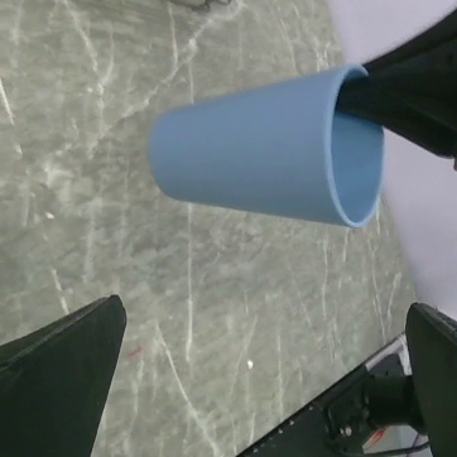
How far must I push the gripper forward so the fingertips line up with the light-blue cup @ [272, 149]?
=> Around 11.9 centimeters forward.
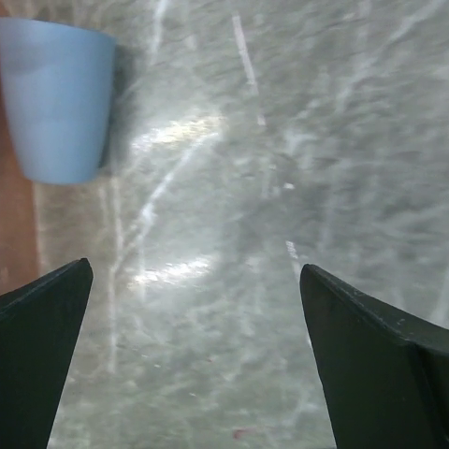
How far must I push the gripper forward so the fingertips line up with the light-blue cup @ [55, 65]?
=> Around 14.1 centimeters forward.
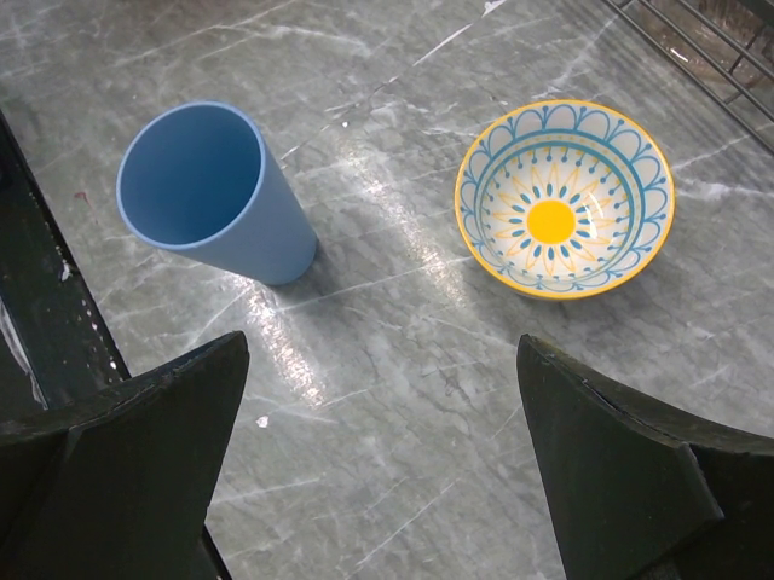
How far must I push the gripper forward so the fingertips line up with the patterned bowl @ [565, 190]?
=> Around 17.4 centimeters forward.
